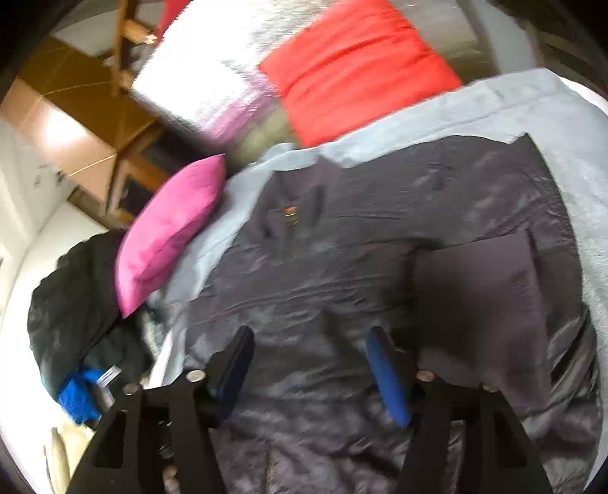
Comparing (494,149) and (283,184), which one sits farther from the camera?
(283,184)

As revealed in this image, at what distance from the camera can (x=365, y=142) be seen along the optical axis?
1.039 ft

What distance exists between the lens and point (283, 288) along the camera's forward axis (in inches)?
9.22

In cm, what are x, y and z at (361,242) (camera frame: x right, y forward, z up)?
(4.5, 19.8, 2.0)

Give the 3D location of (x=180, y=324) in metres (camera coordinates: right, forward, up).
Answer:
(-0.329, 0.523, -0.151)

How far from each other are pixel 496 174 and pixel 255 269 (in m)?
0.284

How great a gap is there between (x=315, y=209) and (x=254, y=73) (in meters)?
0.616

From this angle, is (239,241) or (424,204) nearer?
(424,204)

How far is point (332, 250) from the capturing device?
213 millimetres

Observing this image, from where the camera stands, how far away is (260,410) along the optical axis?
0.186m

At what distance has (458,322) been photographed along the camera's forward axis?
0.111 m

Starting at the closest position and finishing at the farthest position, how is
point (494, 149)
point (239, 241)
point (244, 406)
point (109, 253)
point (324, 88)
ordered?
point (494, 149)
point (244, 406)
point (239, 241)
point (324, 88)
point (109, 253)

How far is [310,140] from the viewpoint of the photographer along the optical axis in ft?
1.590

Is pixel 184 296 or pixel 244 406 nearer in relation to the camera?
pixel 244 406

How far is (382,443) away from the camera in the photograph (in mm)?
108

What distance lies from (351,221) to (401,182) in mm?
61

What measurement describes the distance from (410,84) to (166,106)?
0.805 metres

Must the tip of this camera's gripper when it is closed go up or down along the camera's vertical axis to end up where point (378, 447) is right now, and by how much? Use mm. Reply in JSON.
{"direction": "down", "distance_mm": 76}

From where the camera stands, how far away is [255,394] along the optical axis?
0.201 metres

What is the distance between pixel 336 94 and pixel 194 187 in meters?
0.370

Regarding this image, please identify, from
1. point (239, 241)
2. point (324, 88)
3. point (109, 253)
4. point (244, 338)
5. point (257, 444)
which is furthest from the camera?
point (109, 253)

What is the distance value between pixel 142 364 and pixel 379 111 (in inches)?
34.14

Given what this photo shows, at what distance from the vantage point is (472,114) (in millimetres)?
197

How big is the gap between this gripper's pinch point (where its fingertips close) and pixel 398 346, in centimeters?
5.7

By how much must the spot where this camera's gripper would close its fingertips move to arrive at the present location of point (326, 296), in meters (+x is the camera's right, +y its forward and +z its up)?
(0.013, 0.065, 0.011)

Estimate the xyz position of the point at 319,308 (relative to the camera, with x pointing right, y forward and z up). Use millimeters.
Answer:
(8, 193, -36)

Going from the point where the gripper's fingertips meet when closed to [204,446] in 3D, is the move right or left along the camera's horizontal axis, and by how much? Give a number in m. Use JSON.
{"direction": "left", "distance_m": 0.028}
